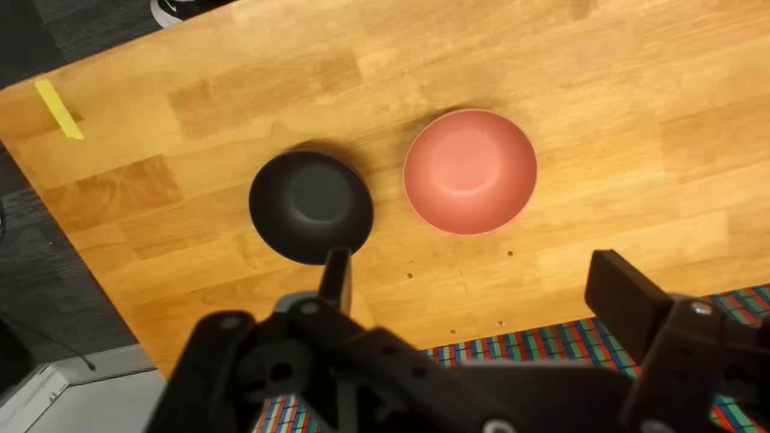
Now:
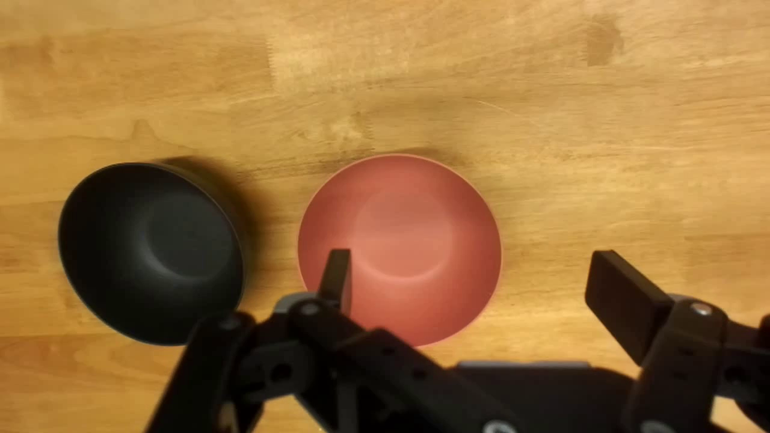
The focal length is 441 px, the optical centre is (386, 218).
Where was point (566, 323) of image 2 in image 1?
[586, 198]
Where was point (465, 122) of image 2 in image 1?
[496, 77]
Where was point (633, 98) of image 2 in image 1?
[608, 36]
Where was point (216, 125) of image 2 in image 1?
[327, 115]
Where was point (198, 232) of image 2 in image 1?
[326, 189]
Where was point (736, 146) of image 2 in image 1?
[684, 54]
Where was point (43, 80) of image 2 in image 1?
[205, 109]
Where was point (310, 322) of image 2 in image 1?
on the gripper
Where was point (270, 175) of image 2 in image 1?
[369, 141]
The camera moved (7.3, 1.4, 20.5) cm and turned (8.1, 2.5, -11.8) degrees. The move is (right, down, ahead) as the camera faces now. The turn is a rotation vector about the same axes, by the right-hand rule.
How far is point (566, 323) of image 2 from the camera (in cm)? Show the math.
Match in image 1: (586, 198)
Lens distortion: small
With the camera's turn undone = (586, 198) rotated by (-8.1, -2.5, 11.8) degrees = (559, 299)
Parallax in y = 299 - 323 = -24 px
Pixels from centre = 299 - 218 = 81 px
Depth = (focal length * move down - pixels from centre * move ahead) / parallax = (441 * 1.4 - 81 * 20.5) / (-24) = (617.4 - 1660.5) / (-24) = -1043.1 / (-24) = 43.5 cm
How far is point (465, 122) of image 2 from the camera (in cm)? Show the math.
Match in image 1: (496, 77)
Lens distortion: small
With the camera's turn undone = (496, 77) rotated by (-8.1, -2.5, 11.8) degrees = (492, 166)
Parallax in y = 166 - 122 = 44 px
Pixels from centre = 166 - 218 = -52 px
Depth = (focal length * move down - pixels from centre * move ahead) / parallax = (441 * 1.4 - (-52) * 20.5) / 44 = (617.4 - (-1066)) / 44 = 1683.4 / 44 = 38.3 cm
